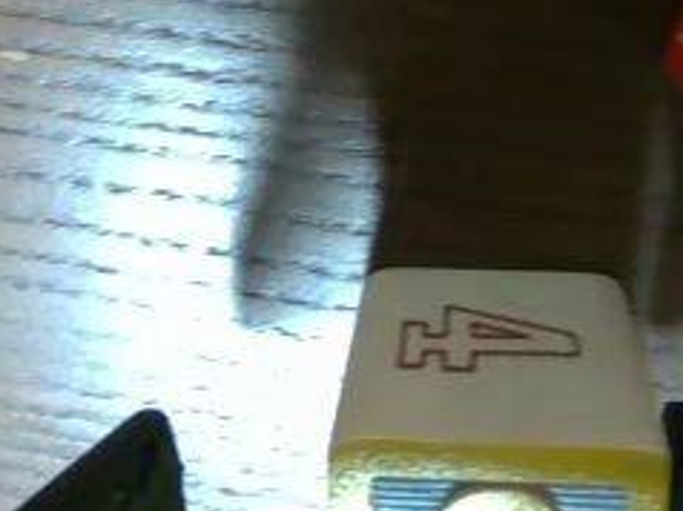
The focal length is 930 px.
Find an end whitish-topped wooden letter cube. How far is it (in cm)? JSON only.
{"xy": [500, 455], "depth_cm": 7.6}
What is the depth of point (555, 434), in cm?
7.8
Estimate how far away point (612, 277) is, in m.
0.105
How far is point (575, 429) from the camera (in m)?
0.078
